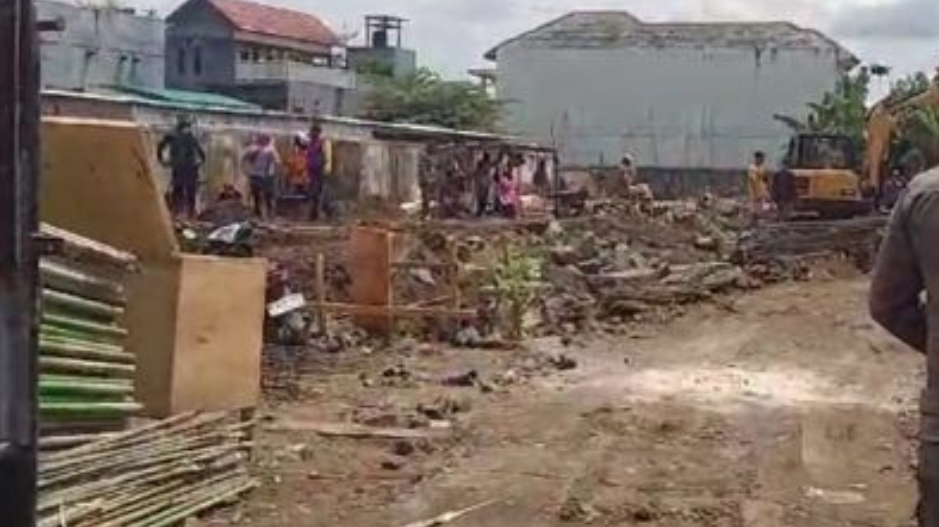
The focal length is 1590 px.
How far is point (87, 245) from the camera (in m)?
6.24
